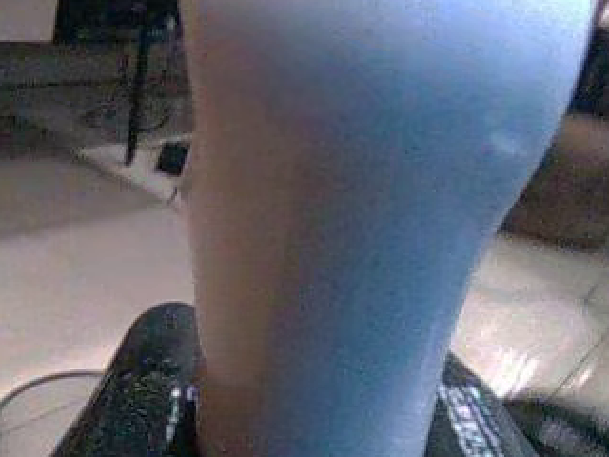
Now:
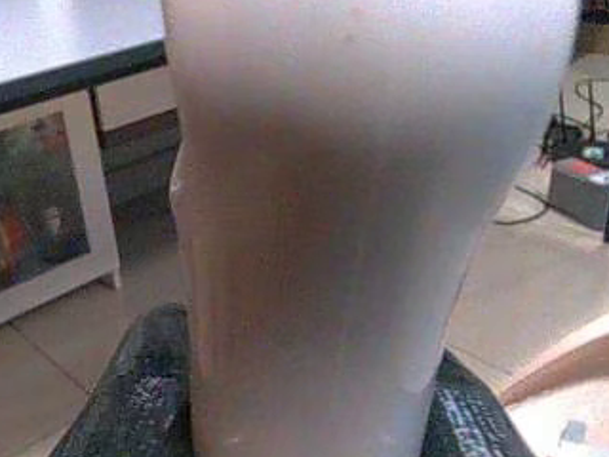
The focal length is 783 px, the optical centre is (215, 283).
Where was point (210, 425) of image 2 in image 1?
on the gripper
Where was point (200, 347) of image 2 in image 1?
on the gripper
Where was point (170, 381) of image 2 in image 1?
on the gripper
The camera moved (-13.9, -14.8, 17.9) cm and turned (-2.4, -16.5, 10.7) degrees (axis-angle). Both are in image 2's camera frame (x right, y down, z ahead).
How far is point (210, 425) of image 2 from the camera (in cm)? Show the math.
Same point in image 1: it moves with the camera, so can't triangulate
Depth: about 6.5 cm
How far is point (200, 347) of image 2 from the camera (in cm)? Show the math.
Same point in image 1: it moves with the camera, so can't triangulate
Depth: about 6.2 cm
